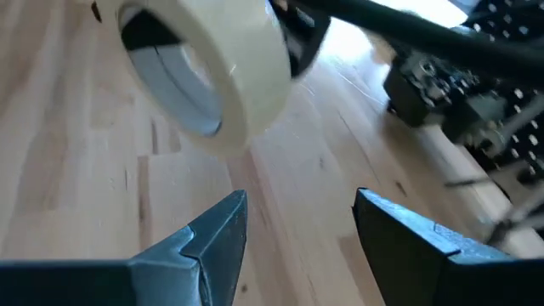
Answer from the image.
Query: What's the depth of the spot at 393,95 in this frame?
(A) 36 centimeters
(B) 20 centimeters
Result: A
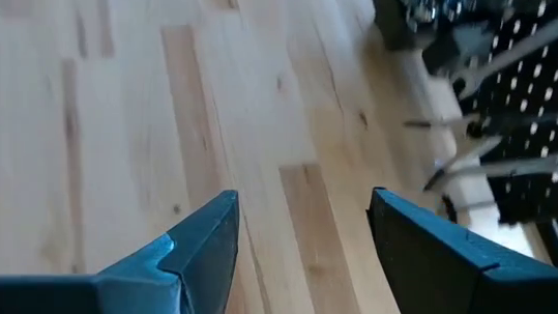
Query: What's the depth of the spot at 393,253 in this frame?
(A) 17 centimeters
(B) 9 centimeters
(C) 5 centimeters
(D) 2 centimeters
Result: B
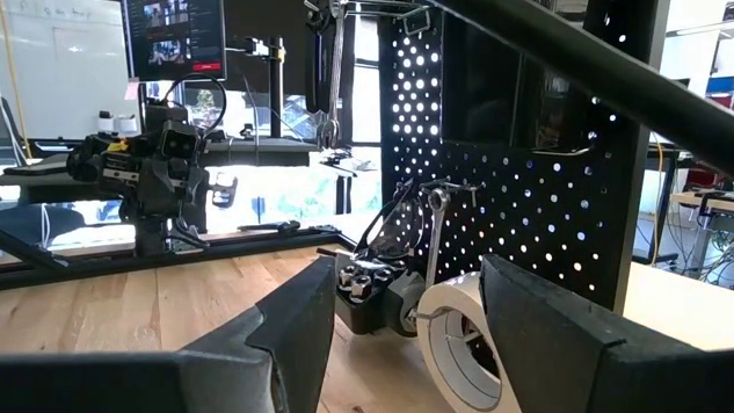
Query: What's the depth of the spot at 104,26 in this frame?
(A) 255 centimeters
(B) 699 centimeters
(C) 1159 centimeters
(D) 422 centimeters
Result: A
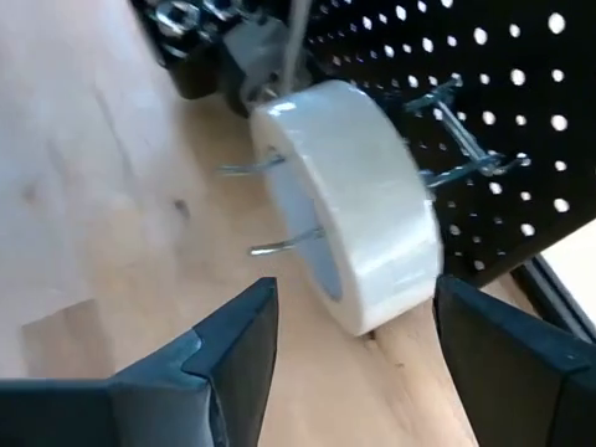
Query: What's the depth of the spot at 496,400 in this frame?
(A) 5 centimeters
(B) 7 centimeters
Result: B
